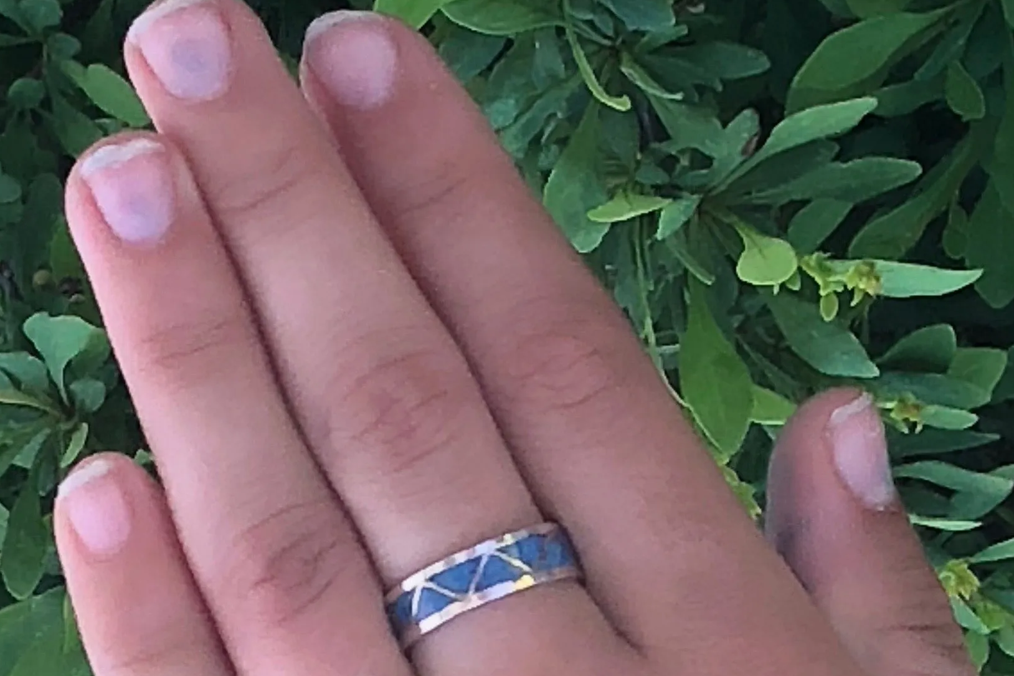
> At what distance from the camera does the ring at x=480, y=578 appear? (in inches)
13.1 inches
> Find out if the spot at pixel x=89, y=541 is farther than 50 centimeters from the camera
no
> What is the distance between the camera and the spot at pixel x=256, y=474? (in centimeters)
33.6 centimeters
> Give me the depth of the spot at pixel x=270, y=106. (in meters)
0.336 meters
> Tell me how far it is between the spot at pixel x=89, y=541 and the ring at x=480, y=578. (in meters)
0.046 meters
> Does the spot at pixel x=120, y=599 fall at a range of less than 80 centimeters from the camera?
yes
